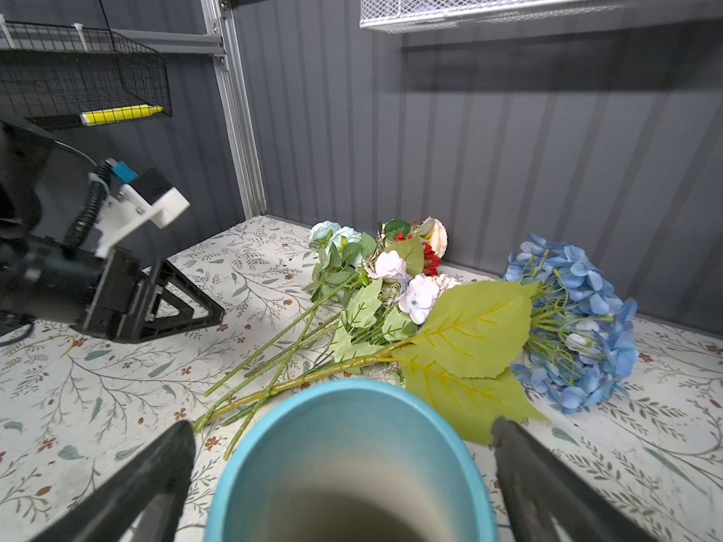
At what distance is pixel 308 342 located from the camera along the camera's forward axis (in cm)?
40.9

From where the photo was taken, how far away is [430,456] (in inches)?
3.87

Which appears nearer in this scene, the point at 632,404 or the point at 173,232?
the point at 632,404

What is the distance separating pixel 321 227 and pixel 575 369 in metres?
0.442

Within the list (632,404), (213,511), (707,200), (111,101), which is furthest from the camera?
(111,101)

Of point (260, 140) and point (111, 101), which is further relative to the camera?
point (260, 140)

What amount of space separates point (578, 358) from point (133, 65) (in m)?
0.802

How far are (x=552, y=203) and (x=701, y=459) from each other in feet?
1.058

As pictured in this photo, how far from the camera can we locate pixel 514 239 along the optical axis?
54.4cm

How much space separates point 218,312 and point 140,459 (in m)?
0.235

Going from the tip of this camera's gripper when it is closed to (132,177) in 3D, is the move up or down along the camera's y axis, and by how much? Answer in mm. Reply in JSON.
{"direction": "up", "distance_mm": 127}

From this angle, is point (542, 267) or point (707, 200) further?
point (707, 200)

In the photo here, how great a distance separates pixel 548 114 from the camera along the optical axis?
44.1 centimetres

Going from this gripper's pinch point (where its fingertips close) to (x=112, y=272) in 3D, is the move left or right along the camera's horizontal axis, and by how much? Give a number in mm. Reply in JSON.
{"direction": "left", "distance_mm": 181}

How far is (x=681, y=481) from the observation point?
28.4 cm

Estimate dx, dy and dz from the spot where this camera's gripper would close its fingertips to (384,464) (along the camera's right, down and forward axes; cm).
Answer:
(1.4, 2.0, 2.1)

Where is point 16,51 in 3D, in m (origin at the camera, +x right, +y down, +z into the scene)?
(-0.499, -0.298, 0.406)

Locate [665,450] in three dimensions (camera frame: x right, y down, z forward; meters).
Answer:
(0.286, 0.157, 0.306)

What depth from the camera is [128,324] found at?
0.221 metres

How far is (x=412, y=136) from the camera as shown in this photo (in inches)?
21.88

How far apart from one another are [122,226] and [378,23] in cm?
37.2

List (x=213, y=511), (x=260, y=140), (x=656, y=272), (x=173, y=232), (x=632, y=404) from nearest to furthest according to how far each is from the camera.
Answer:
(x=213, y=511) → (x=632, y=404) → (x=656, y=272) → (x=173, y=232) → (x=260, y=140)

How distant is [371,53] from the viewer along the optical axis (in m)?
0.528

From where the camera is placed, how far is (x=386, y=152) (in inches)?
23.48

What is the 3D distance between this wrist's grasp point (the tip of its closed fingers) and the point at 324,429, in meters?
0.018

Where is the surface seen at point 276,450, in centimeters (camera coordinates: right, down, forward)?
(-2.9, 5.6, 10.1)

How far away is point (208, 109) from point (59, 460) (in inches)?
25.99
